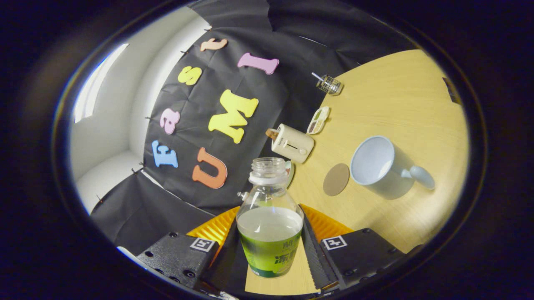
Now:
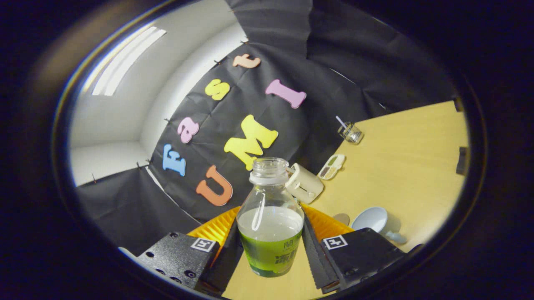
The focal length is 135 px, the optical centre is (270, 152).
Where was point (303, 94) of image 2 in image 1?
[276, 60]
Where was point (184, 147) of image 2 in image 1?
[170, 138]
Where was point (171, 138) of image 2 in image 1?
[156, 134]
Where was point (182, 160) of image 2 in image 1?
[172, 151]
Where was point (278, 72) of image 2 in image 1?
[247, 46]
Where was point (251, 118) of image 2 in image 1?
[228, 92]
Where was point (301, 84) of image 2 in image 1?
[272, 53]
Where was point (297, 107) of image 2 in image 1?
[272, 73]
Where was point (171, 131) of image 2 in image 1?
[155, 127]
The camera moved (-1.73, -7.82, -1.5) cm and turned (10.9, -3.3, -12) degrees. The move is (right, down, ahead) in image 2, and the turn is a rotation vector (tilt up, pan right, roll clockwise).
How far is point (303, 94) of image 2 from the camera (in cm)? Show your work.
Same point in image 1: (276, 60)
Lens distortion: too large to triangulate
Depth by eye: about 81.8 cm
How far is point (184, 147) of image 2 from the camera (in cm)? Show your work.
Same point in image 1: (170, 138)
Lens distortion: too large to triangulate
Depth by eye: about 98.2 cm
